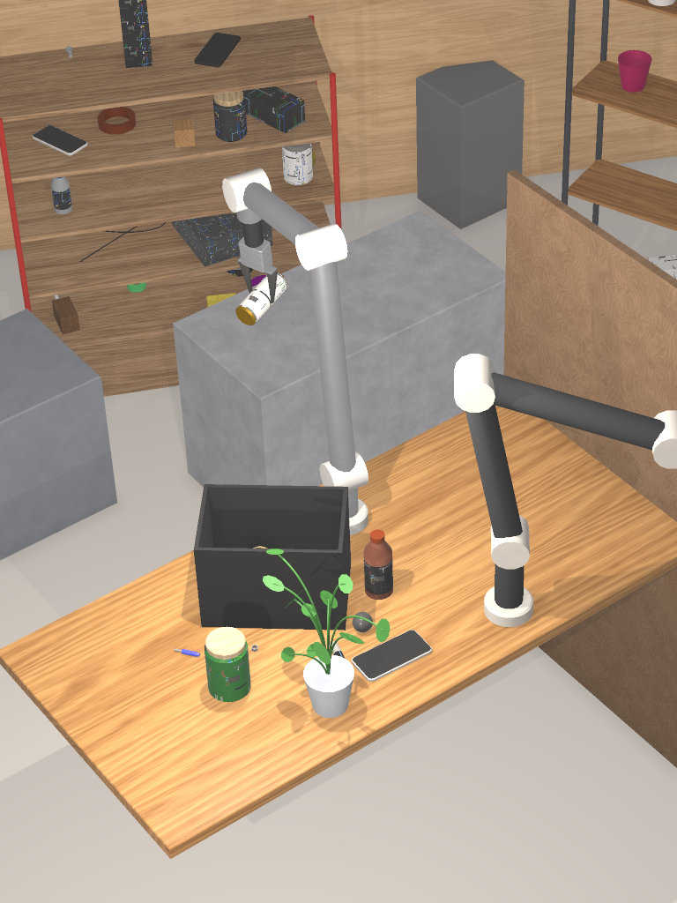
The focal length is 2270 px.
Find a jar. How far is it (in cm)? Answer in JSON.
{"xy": [227, 664], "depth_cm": 447.1}
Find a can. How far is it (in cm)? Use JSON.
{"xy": [259, 301], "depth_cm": 494.8}
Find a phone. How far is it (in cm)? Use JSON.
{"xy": [391, 655], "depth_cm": 462.2}
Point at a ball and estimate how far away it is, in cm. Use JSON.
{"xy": [360, 623], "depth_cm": 465.7}
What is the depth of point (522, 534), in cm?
455.7
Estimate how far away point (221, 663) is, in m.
4.470
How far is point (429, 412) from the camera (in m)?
6.045
